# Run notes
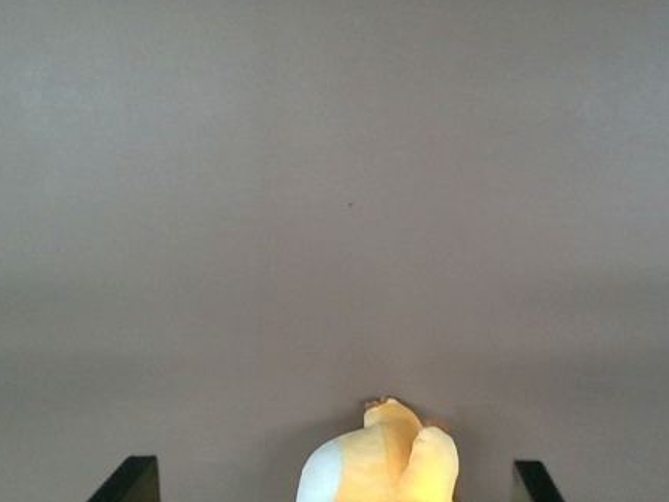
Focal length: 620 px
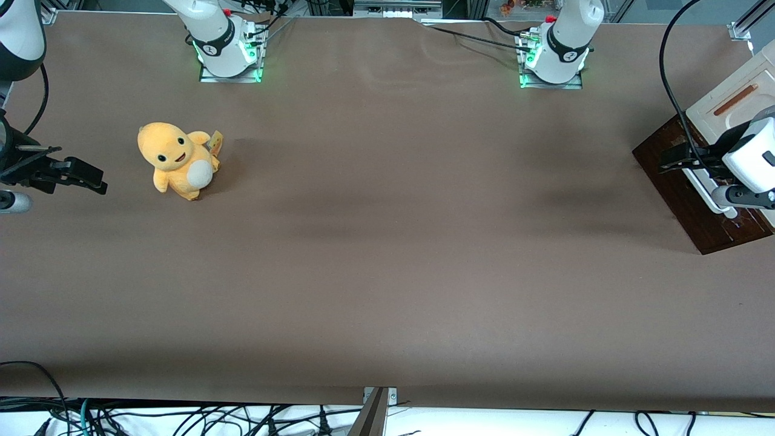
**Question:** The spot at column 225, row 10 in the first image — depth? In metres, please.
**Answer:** Depth: 0.521 metres.

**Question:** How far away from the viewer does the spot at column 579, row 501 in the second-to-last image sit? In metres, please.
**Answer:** I'd estimate 0.575 metres.

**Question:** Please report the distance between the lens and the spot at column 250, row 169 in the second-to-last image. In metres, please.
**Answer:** It's about 0.535 metres away.

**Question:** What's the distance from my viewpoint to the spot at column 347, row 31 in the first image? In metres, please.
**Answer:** About 0.514 metres.

